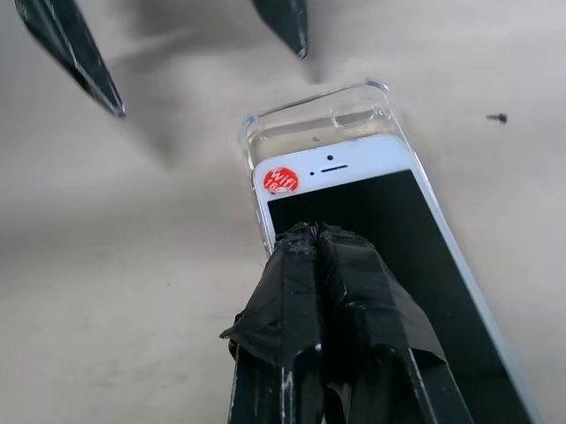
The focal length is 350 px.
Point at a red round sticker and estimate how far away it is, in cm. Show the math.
Pixel: (280, 180)
Edge pixels: (262, 181), (298, 178)
Span in pixels = √((298 - 262)² + (181 - 178)²) = 36 px
Real span ≈ 1.2 cm
Distance from the camera = focal length × real span / span in pixels = 350 × 1.2 / 36 = 11.7 cm
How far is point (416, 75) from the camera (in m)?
0.144
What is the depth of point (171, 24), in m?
0.156
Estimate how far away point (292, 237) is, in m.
0.087
